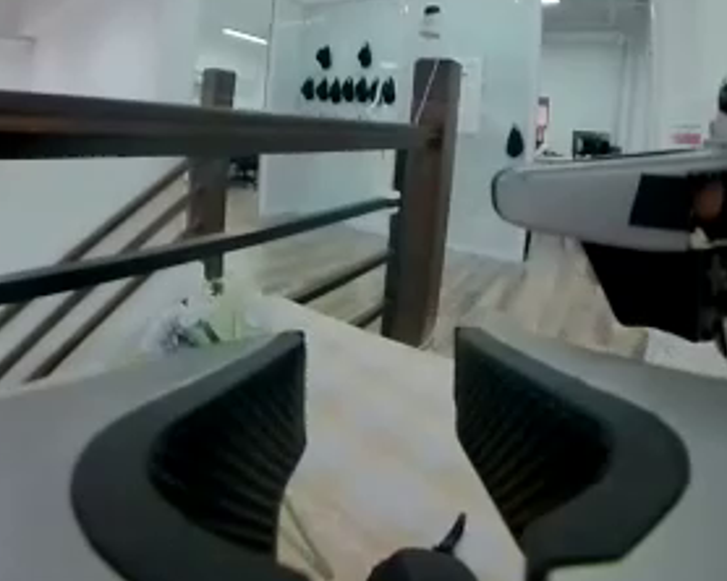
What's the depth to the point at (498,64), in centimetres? around 271.1 centimetres
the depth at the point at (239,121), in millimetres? around 596 millimetres
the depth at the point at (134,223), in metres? around 1.995 metres
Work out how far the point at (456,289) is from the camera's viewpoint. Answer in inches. around 107.8 inches
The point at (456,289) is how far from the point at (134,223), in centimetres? around 204.1 centimetres
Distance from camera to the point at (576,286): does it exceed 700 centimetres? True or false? false
